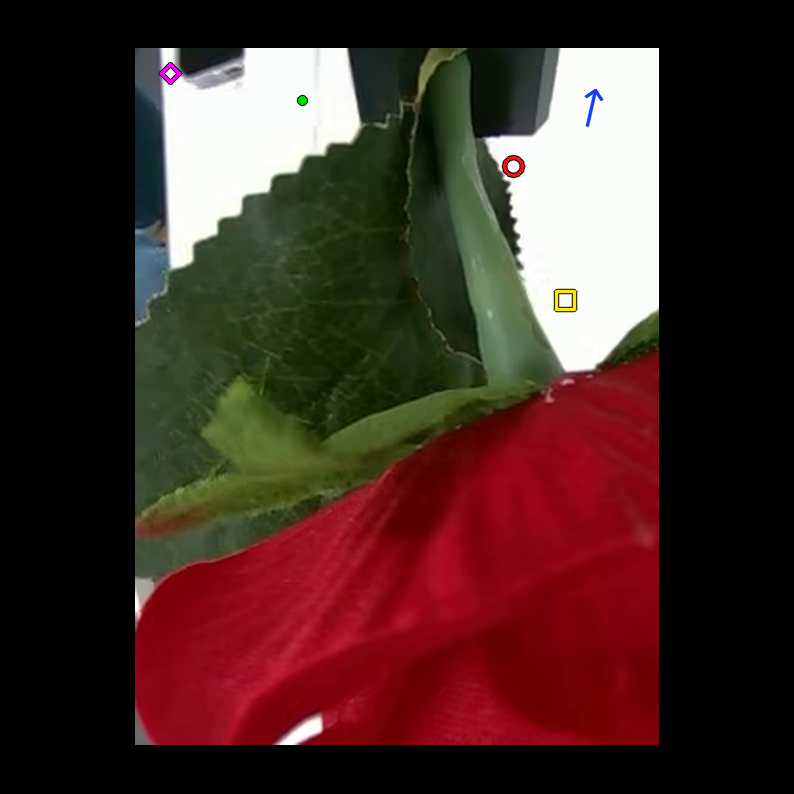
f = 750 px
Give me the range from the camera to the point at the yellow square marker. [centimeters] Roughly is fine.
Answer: Around 32 cm.
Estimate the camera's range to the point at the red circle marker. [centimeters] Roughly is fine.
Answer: Around 34 cm.
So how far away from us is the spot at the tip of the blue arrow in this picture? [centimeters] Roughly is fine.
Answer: Around 32 cm.
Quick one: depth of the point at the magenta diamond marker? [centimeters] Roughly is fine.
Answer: Around 46 cm.
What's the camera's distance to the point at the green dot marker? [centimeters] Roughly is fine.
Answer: Around 28 cm.
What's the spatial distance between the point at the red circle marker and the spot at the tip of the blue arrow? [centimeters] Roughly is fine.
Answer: Around 5 cm.
